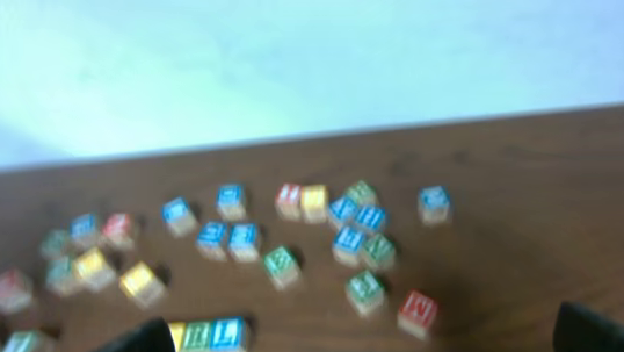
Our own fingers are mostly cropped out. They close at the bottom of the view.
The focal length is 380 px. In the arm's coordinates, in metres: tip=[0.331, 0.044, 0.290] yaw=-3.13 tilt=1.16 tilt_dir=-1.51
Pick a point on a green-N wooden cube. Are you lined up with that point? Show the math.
Green-N wooden cube: at (281, 265)
Going straight down, the gripper lands: below the image
Offset right in the image ≈ -0.113 m
Offset up in the image ≈ 0.194 m
Image right, in the arm's axes = (cos(yaw), sin(yaw)) = (cos(-3.13), sin(-3.13)) = (-1.000, -0.012)
Image up, in the arm's axes = (-sin(yaw), cos(yaw)) = (0.012, -1.000)
Move = offset right × image right + offset up × image up = -0.113 × (-1.000, -0.012) + 0.194 × (0.012, -1.000) = (0.115, -0.193) m
New position = tip + move = (0.331, 0.044) + (0.115, -0.193) = (0.446, -0.149) m
Length of the move = √(0.115² + (-0.193)²) = 0.225 m
Lined up (within 0.02 m)? 0.225 ≥ 0.02, so no
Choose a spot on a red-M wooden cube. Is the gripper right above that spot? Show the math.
Red-M wooden cube: at (418, 313)
Going straight down, the gripper lands: below the image
Offset right in the image ≈ 0.034 m
Offset up in the image ≈ 0.132 m
Image right, in the arm's axes = (cos(yaw), sin(yaw)) = (cos(-3.13), sin(-3.13)) = (-1.000, -0.012)
Image up, in the arm's axes = (-sin(yaw), cos(yaw)) = (0.012, -1.000)
Move = offset right × image right + offset up × image up = 0.034 × (-1.000, -0.012) + 0.132 × (0.012, -1.000) = (-0.032, -0.132) m
New position = tip + move = (0.331, 0.044) + (-0.032, -0.132) = (0.299, -0.088) m
Length of the move = √((-0.032)² + (-0.132)²) = 0.136 m
Lined up (within 0.02 m)? 0.136 ≥ 0.02, so no
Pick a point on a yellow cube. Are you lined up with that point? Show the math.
Yellow cube: at (314, 196)
Going straight down, the gripper lands: below the image
Offset right in the image ≈ -0.082 m
Offset up in the image ≈ 0.293 m
Image right, in the arm's axes = (cos(yaw), sin(yaw)) = (cos(-3.13), sin(-3.13)) = (-1.000, -0.012)
Image up, in the arm's axes = (-sin(yaw), cos(yaw)) = (0.012, -1.000)
Move = offset right × image right + offset up × image up = -0.082 × (-1.000, -0.012) + 0.293 × (0.012, -1.000) = (0.086, -0.292) m
New position = tip + move = (0.331, 0.044) + (0.086, -0.292) = (0.417, -0.248) m
Length of the move = √(0.086² + (-0.292)²) = 0.304 m
Lined up (within 0.02 m)? 0.304 ≥ 0.02, so no
